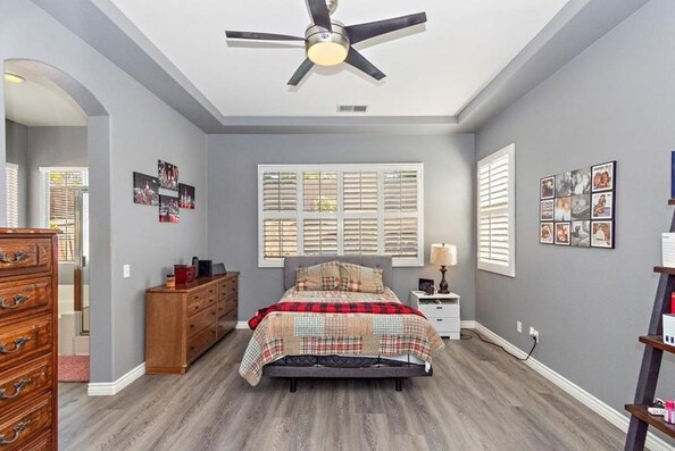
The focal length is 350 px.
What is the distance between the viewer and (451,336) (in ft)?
15.8

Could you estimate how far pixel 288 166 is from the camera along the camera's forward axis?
18.0 ft

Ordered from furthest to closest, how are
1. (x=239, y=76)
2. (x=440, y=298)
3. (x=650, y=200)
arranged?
(x=440, y=298)
(x=239, y=76)
(x=650, y=200)

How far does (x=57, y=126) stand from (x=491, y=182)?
6.09 metres

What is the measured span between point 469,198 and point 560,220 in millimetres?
2210

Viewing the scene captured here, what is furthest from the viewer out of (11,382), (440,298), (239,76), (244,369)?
(440,298)

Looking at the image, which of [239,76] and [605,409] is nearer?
[605,409]

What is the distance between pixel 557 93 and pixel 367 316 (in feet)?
9.16

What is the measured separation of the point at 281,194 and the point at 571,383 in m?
4.22

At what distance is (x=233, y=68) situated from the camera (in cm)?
360

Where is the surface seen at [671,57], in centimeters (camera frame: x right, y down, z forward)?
(210, -106, 225)

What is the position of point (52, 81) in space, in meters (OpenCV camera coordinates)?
(-2.25, -1.14, 2.78)

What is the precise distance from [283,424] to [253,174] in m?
3.78

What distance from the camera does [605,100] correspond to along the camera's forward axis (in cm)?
282

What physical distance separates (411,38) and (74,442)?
13.3 feet

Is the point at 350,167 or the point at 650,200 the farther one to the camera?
the point at 350,167

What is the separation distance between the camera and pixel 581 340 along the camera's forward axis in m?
3.03

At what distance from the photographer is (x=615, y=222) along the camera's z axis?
270cm

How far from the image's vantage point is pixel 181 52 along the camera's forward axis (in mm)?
3277

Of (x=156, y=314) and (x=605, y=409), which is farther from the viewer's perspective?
(x=156, y=314)

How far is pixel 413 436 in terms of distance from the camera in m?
2.51

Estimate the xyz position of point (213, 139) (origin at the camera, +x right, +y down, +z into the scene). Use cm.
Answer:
(-195, -135, 551)

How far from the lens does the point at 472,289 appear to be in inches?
214
